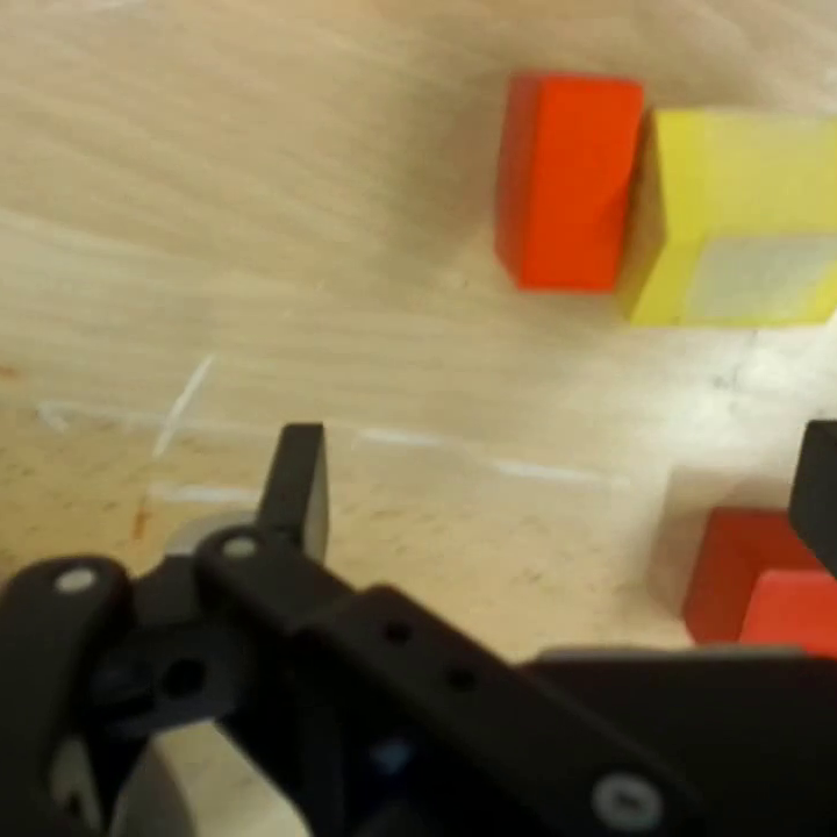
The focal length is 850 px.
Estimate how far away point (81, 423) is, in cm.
19.9
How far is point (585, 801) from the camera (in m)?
0.067
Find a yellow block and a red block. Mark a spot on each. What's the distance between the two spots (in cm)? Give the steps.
Yellow block: pixel (758, 236), depth ≈ 14.6 cm
Red block: pixel (572, 123), depth ≈ 15.4 cm
Gap in the image plane ≈ 3.8 cm
Depth gap = 15.4 - 14.6 = 0.8 cm
Distance = √(gap in the image plane² + depth gap²) = √(3.8² + 0.8²) = 3.9 cm
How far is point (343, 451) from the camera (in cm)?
20.6
